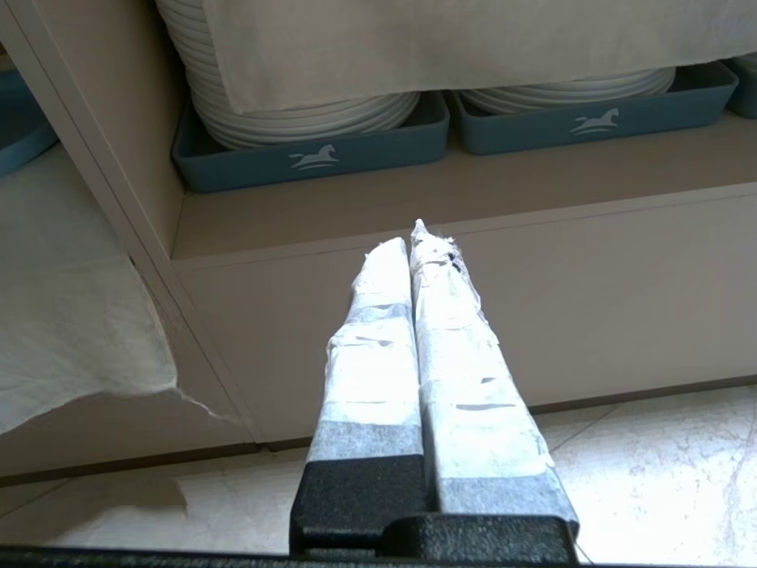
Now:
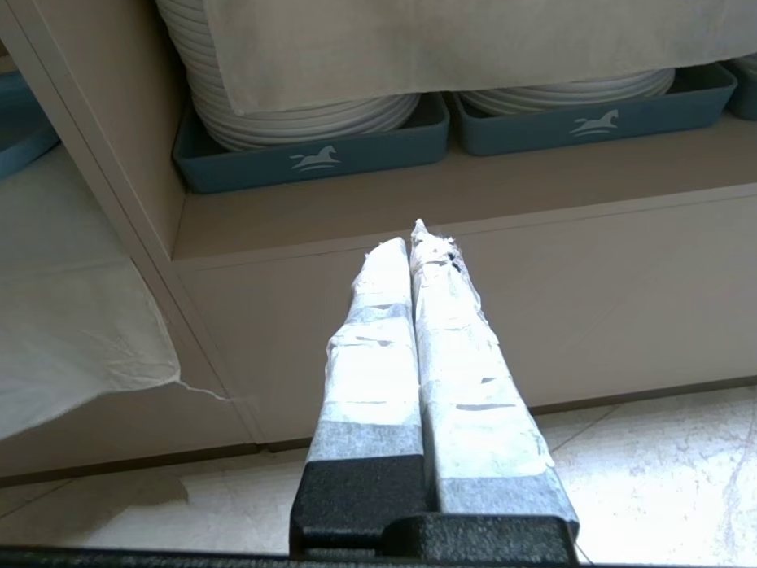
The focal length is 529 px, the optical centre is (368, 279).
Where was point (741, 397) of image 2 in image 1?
[741, 396]
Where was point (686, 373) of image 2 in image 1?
[686, 372]
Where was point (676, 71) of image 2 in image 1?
[677, 69]
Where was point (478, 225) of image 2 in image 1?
[478, 224]
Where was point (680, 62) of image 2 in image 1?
[681, 60]
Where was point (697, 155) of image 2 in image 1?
[698, 154]
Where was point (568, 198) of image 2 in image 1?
[568, 197]
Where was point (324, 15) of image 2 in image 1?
[323, 13]
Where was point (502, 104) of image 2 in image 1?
[502, 103]
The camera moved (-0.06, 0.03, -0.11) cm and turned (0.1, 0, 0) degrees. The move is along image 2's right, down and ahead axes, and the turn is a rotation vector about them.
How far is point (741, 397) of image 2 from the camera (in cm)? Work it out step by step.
Match in image 1: (741, 396)
Lens distortion: small
Corrected for the turn = (741, 396) rotated by (-0.1, 0, 0) degrees = (741, 397)
Parallax in x = 741 - 741 = 0 px, too small to triangulate
Depth by eye ~ 65.5 cm
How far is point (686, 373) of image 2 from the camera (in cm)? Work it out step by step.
Match in image 1: (686, 372)
Lens distortion: small
Corrected for the turn = (686, 372) rotated by (-0.1, 0, 0) degrees = (686, 373)
Parallax in x = 686 - 686 = 0 px, too small to triangulate
Depth by eye ~ 60.2 cm
